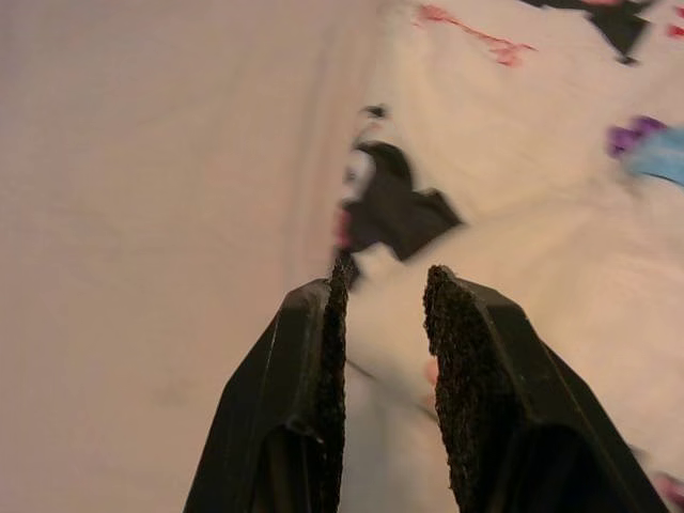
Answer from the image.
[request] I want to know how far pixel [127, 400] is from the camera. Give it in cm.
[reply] Roughly 35.4 cm.
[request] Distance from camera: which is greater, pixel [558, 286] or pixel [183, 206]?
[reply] Pixel [183, 206].
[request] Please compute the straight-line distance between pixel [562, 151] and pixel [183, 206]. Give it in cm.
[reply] Roughly 37.5 cm.
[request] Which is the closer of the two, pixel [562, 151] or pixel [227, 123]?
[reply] Pixel [562, 151].
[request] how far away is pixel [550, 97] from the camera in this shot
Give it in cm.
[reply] Roughly 43.1 cm.
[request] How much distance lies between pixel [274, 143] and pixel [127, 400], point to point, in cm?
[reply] Roughly 29.7 cm.
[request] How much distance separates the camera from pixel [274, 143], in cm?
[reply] Roughly 49.1 cm.
